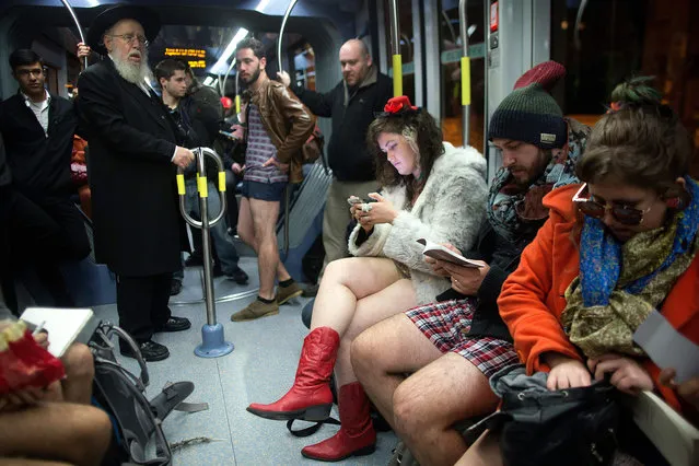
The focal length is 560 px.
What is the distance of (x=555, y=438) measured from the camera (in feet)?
3.74

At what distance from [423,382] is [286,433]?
98cm

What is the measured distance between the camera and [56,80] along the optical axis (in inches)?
144

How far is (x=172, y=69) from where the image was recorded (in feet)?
12.8

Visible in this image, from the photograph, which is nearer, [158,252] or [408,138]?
[408,138]

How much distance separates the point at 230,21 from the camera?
16.3 feet

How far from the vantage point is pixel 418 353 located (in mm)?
1843

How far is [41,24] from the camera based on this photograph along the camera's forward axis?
14.2ft

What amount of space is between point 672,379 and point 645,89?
630mm

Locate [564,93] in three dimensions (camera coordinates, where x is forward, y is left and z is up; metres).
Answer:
(2.91, -1.12, 0.72)

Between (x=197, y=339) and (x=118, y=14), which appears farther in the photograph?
(x=197, y=339)

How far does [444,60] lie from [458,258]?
2718 millimetres

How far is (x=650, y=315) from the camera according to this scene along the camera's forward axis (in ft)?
3.47

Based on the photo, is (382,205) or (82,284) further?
(82,284)

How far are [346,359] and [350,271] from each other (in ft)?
1.18

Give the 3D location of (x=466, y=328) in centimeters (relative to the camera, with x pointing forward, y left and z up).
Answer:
(182, -38, -31)

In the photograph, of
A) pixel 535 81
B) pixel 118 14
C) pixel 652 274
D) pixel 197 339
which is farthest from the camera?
pixel 197 339

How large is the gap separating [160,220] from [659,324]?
2.55m

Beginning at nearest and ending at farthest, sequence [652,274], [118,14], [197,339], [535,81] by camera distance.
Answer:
[652,274] < [535,81] < [118,14] < [197,339]

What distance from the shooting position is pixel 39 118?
3.35 metres

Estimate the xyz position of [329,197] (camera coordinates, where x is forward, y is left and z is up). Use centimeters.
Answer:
(404, 14, 26)

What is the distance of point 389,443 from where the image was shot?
7.32 feet

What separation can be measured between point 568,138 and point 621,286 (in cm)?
72
